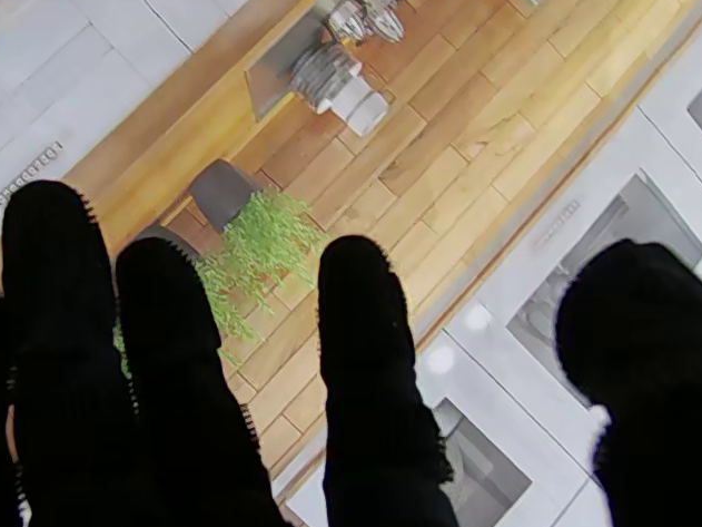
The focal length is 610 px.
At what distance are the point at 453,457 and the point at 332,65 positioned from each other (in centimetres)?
38.6

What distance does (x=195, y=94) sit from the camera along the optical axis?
0.541 m

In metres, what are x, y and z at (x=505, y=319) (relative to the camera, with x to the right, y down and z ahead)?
(0.144, 0.054, 0.622)

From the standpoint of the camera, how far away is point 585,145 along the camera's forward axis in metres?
0.669

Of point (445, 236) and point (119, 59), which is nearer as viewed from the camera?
point (119, 59)

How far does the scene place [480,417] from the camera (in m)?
0.604

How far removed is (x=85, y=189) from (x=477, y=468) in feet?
1.456

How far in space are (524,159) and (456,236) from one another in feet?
0.350

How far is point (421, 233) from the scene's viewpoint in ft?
1.972

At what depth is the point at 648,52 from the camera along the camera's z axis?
27.81 inches

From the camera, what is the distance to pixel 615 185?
2.223ft

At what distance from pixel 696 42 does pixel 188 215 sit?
0.581m

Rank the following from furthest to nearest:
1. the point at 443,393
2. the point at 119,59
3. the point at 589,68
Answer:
1. the point at 589,68
2. the point at 443,393
3. the point at 119,59

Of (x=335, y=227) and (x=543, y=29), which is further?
(x=543, y=29)

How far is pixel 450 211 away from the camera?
0.613 m

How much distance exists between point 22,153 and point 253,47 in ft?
0.756

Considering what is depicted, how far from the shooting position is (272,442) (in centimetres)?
53.0

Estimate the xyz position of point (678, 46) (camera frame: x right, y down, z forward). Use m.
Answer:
(0.338, -0.229, 0.724)

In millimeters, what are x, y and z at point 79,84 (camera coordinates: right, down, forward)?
(-233, -155, 495)

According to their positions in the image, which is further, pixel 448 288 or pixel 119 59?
pixel 448 288

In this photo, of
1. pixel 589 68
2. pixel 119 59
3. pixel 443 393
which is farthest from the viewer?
pixel 589 68

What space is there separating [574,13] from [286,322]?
1.427 feet

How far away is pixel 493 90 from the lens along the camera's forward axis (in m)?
0.640
